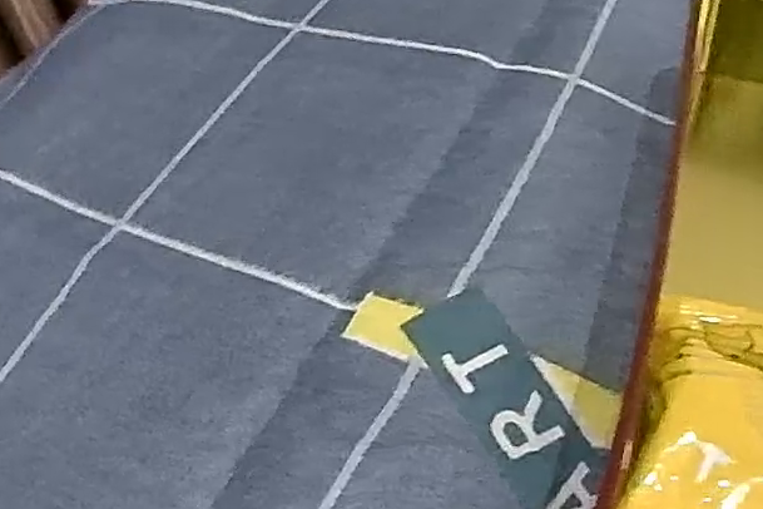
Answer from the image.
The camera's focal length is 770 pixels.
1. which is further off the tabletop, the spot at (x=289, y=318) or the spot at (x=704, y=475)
It's the spot at (x=704, y=475).
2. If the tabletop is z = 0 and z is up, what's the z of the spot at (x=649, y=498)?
Its height is 3.2 cm.
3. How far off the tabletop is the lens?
The camera is at 19.2 cm.
